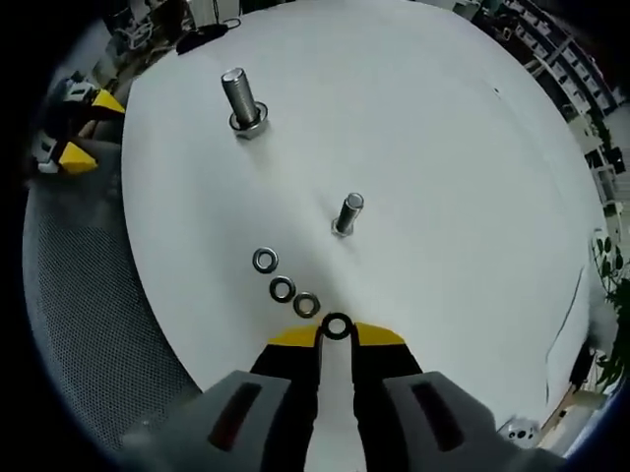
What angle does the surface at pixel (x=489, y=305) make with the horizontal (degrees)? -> 0
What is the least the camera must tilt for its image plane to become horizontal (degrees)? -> 10
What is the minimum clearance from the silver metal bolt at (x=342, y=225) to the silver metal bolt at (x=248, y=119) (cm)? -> 9.8
